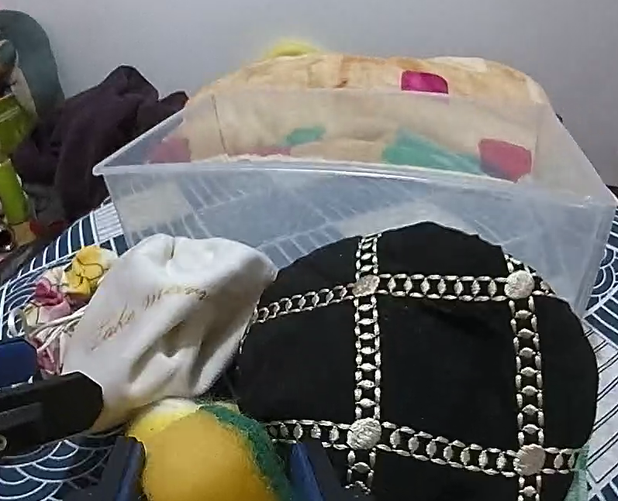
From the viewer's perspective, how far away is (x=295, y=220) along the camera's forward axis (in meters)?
0.22

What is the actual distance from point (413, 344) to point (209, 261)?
0.300 feet

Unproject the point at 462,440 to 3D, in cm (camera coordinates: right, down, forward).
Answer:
(4.1, 4.6, 11.2)

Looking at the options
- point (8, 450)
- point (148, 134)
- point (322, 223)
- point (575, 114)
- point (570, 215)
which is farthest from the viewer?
point (575, 114)

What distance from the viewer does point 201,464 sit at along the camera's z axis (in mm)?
96

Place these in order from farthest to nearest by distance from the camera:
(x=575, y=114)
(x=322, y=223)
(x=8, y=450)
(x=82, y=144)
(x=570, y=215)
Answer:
(x=575, y=114) → (x=82, y=144) → (x=322, y=223) → (x=570, y=215) → (x=8, y=450)

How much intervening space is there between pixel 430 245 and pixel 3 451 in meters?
0.14

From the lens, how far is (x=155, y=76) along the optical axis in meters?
1.64

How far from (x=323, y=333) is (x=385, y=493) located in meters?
0.05

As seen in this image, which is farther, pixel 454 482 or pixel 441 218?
pixel 441 218

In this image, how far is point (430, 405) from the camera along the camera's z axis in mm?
118

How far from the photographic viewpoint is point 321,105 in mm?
352

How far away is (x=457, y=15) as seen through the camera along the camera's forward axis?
141.0 cm

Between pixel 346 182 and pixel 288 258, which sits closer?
pixel 346 182

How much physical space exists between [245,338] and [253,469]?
62 mm

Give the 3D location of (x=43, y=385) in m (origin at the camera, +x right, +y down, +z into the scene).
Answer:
(-0.075, 0.037, 0.118)

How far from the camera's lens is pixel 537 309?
0.12 meters

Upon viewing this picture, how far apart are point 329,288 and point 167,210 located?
119 mm

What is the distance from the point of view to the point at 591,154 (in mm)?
1572

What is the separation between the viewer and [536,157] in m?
0.31

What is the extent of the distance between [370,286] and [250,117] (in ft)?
0.85

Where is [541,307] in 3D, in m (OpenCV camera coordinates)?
(0.066, 0.013, 0.124)
